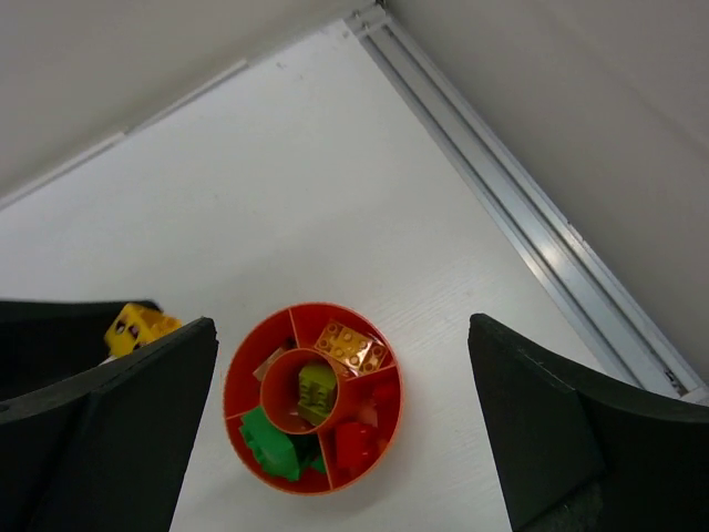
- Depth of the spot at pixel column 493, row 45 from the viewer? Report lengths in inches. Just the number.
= 18.5
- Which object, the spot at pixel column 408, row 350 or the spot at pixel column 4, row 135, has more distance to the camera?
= spot at pixel column 4, row 135
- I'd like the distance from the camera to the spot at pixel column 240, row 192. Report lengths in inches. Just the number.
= 21.4
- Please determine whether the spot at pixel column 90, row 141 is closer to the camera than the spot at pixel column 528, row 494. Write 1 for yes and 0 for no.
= 0
